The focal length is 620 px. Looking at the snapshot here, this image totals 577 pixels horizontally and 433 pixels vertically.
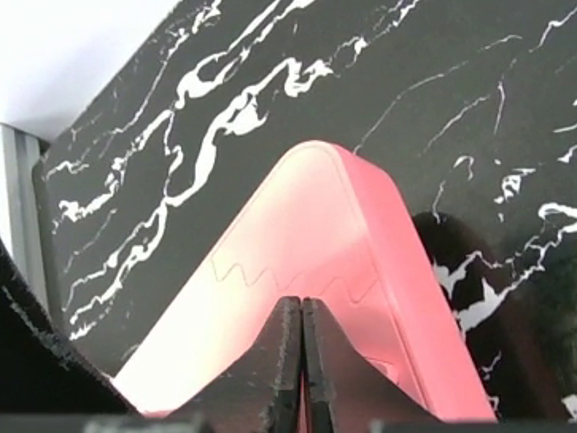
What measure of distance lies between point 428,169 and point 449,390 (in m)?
0.089

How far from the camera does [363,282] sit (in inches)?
5.79

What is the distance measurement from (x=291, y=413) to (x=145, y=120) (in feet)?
0.849

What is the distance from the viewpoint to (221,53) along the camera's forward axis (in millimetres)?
295

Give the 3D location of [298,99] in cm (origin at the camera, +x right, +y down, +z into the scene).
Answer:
(0.4, -4.7, 25.2)

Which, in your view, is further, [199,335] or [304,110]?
[304,110]

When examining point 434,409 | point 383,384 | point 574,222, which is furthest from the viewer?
point 574,222

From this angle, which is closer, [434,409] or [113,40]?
[434,409]

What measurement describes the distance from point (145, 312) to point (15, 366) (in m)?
0.190

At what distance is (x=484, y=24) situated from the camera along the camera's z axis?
0.205 m

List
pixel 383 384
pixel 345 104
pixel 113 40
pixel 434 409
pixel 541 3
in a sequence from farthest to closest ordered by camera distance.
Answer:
pixel 113 40
pixel 345 104
pixel 541 3
pixel 434 409
pixel 383 384

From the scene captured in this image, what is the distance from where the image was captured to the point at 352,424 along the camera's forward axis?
7.6 cm

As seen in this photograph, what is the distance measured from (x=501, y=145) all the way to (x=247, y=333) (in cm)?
9.5

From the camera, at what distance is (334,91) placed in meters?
0.240

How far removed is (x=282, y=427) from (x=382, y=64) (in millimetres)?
176

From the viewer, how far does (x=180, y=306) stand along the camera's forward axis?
18.7 centimetres

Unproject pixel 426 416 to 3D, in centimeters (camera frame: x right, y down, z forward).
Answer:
(1.8, 2.7, 8.2)

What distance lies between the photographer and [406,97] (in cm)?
21.7

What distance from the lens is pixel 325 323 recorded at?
0.125 meters

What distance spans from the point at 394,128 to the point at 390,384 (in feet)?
0.450

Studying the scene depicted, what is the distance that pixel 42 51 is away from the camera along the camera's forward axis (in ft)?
1.339

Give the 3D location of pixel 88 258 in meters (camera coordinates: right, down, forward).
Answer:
(-0.102, 0.022, 0.320)
